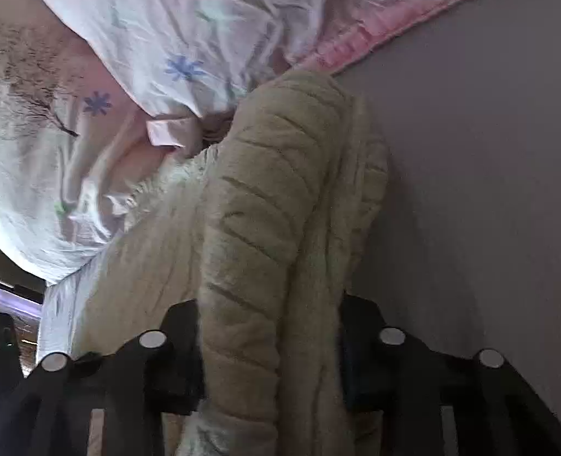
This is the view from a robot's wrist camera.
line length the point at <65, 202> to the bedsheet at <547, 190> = 38.2 cm
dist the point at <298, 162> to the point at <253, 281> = 3.6 cm
